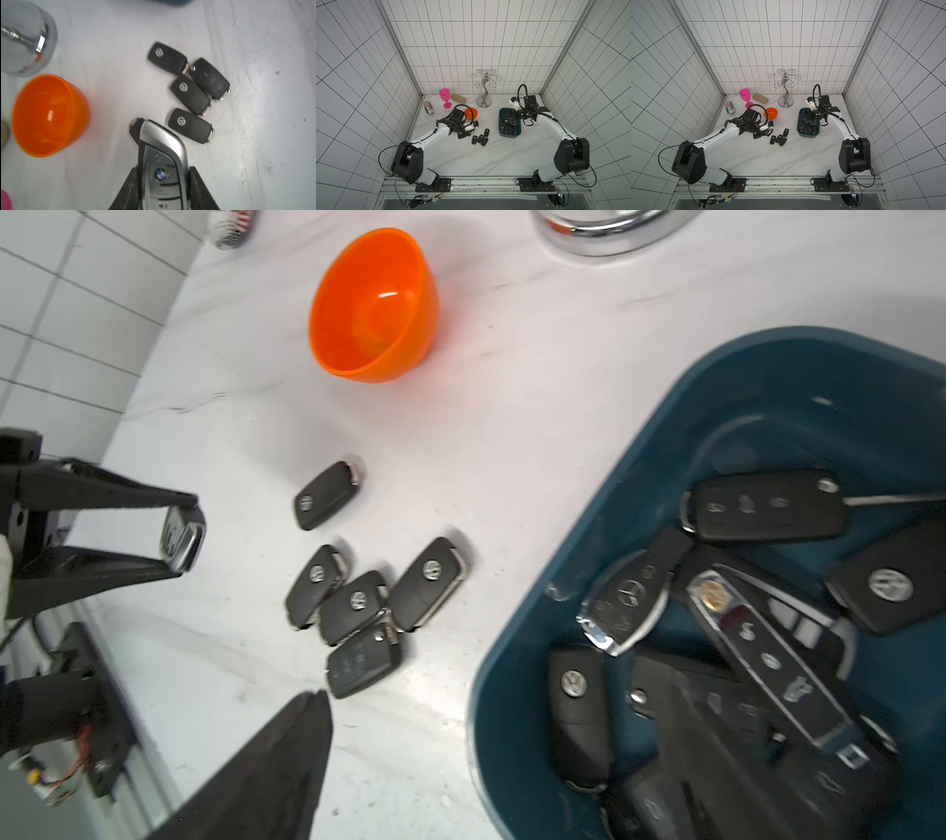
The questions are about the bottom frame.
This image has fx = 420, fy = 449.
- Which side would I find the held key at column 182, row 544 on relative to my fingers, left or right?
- Going by the photo, left.
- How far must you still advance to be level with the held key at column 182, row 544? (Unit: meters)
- About 0.152 meters.
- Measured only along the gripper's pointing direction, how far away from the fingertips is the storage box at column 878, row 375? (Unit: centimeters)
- I'd say 10.5 centimeters.
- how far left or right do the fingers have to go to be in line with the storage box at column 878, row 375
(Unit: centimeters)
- 15.5 centimeters right to line up with the storage box at column 878, row 375.
